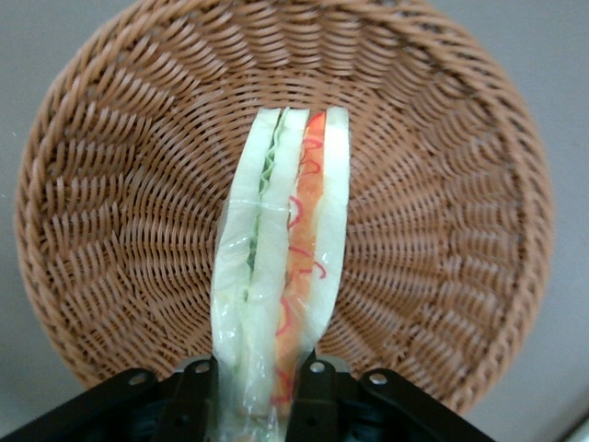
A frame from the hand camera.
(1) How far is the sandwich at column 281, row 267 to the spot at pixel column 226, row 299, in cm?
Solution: About 2.4 centimetres, straight-line.
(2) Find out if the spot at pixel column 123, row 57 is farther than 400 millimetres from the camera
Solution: no
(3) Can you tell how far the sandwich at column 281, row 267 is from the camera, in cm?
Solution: Maybe 14.2 centimetres.
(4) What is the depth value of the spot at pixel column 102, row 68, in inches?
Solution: Maybe 6.8 inches.
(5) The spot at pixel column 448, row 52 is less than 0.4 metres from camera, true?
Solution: yes
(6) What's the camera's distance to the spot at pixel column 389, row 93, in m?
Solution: Around 0.208 metres.
